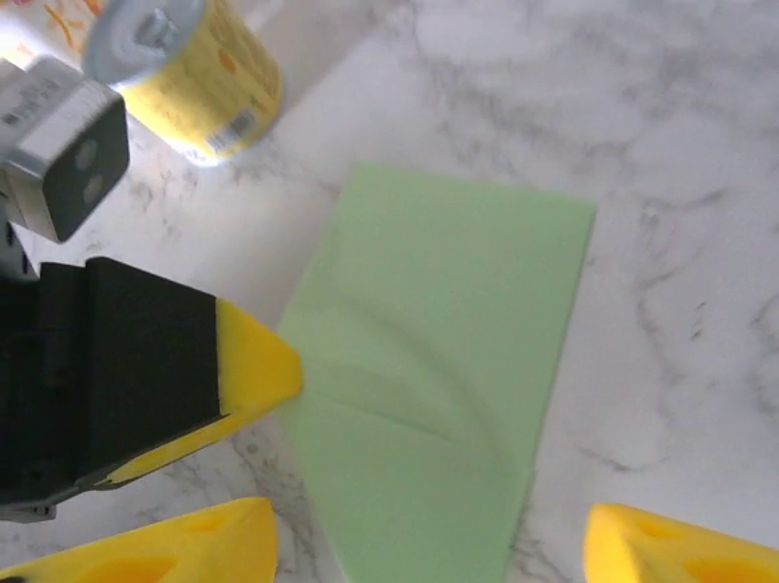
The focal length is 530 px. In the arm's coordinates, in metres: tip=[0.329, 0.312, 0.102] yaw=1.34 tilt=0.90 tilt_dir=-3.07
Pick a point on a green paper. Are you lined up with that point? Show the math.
Green paper: pixel (426, 320)
Going straight down, the gripper lands at: (526, 542)
Error right in the image ≈ -0.034 m
Error up in the image ≈ 0.081 m
Image right, in the arm's axes = (cos(yaw), sin(yaw)) = (cos(1.34), sin(1.34)) = (0.229, 0.973)
Image up, in the arm's axes = (-sin(yaw), cos(yaw)) = (-0.973, 0.229)
Move = error right × image right + error up × image up = -0.034 × (0.229, 0.973) + 0.081 × (-0.973, 0.229) = (-0.087, -0.015) m
Goal = tip + move = (0.329, 0.312) + (-0.087, -0.015) = (0.242, 0.297) m
Distance to move = √((-0.087)² + (-0.015)²) = 0.088 m
Lined up (within 0.02 m)? 0.088 ≥ 0.02, so no
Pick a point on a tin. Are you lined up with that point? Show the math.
Tin: pixel (194, 76)
Going straight down, the gripper lands at: (526, 542)
Error right in the image ≈ -0.129 m
Error up in the image ≈ 0.197 m
Image right, in the arm's axes = (cos(yaw), sin(yaw)) = (cos(1.34), sin(1.34)) = (0.229, 0.973)
Image up, in the arm's axes = (-sin(yaw), cos(yaw)) = (-0.973, 0.229)
Move = error right × image right + error up × image up = -0.129 × (0.229, 0.973) + 0.197 × (-0.973, 0.229) = (-0.221, -0.080) m
Goal = tip + move = (0.329, 0.312) + (-0.221, -0.080) = (0.108, 0.232) m
Distance to move = √((-0.221)² + (-0.080)²) = 0.235 m
Lined up (within 0.02 m)? 0.235 ≥ 0.02, so no
